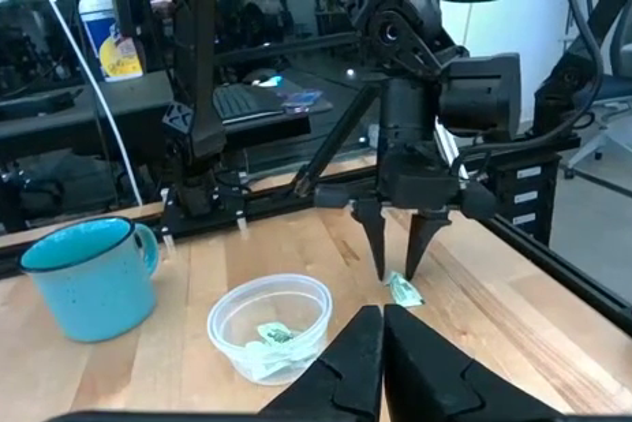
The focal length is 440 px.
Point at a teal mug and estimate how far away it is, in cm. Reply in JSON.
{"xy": [90, 261], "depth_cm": 41.2}
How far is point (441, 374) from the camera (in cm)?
7.0
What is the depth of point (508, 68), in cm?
36.2
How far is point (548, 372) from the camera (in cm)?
35.0
